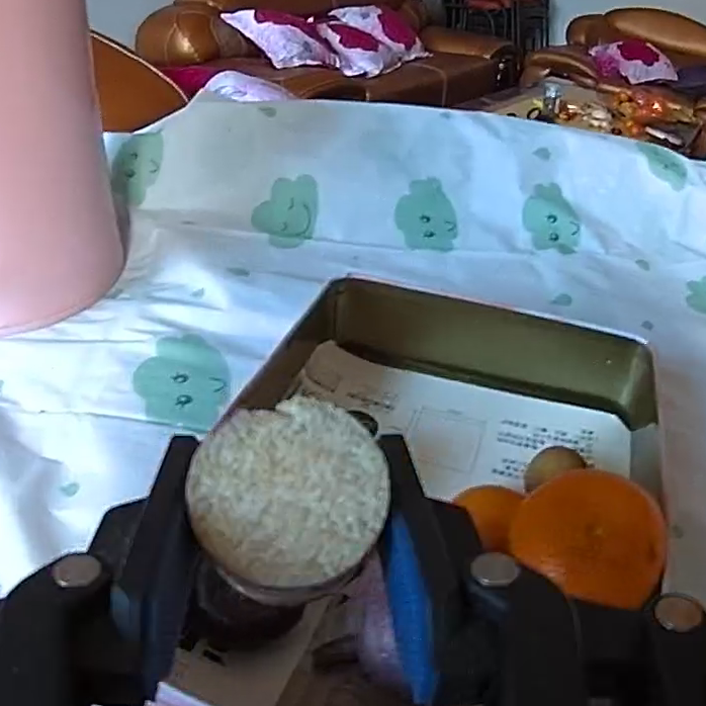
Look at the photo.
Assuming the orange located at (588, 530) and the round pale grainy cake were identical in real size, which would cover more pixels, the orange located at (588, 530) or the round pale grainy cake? The round pale grainy cake.
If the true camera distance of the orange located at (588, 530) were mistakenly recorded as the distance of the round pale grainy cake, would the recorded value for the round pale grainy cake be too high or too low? Too high.
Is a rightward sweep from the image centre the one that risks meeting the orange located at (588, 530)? Yes.
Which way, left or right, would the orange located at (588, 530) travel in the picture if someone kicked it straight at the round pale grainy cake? Left.
